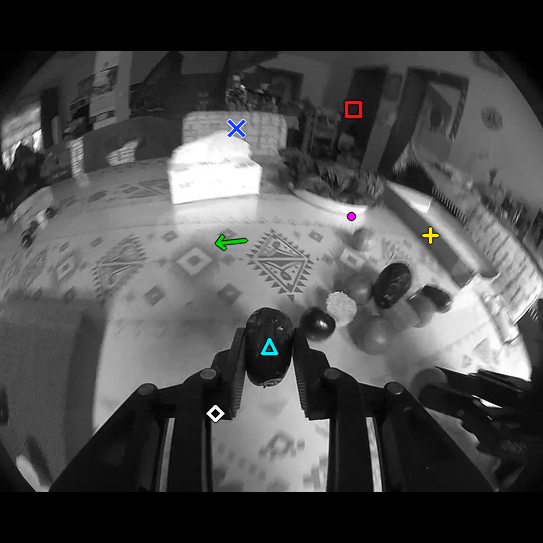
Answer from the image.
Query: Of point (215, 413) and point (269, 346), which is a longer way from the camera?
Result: Point (269, 346)
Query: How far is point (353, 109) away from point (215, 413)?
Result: 397.0 cm
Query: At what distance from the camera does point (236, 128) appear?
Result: 62.1 cm
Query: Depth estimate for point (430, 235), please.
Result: 30.3 cm
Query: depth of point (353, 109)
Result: 240.8 cm
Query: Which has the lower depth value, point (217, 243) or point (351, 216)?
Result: Point (217, 243)
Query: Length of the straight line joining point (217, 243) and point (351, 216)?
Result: 23.0 cm
